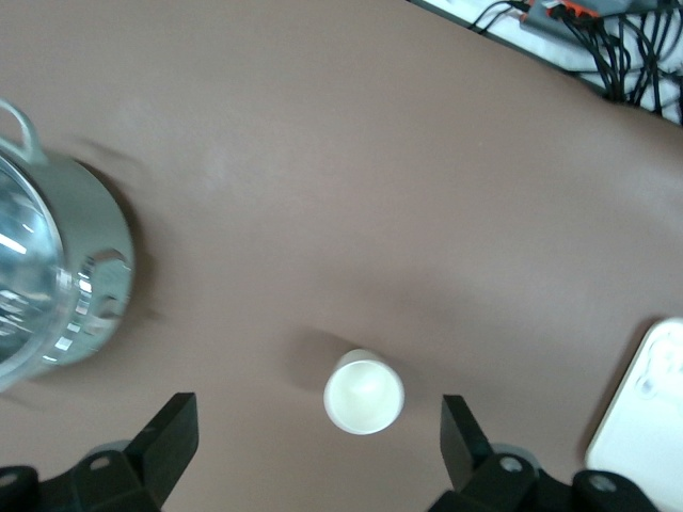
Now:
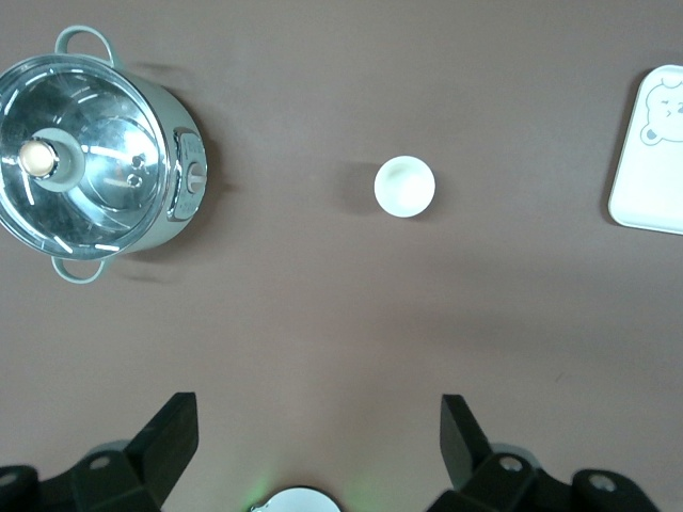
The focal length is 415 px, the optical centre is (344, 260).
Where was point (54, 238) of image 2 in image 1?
out of view
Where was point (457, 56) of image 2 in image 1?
[462, 242]
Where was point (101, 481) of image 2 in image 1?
on the gripper
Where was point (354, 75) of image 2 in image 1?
[341, 229]
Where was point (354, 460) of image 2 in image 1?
out of view
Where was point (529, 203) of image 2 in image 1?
[501, 425]
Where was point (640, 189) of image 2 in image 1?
[625, 443]
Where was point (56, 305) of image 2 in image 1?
out of view
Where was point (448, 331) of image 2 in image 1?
out of view
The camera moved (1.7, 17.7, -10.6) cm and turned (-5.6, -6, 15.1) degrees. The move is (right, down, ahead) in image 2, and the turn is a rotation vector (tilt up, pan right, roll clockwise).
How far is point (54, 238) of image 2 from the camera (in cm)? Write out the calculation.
In image 1: out of view, so can't triangulate
Estimated depth ≈ 53.2 cm
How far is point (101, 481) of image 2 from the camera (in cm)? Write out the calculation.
In image 1: it moves with the camera, so can't triangulate
Estimated depth ≈ 9.7 cm
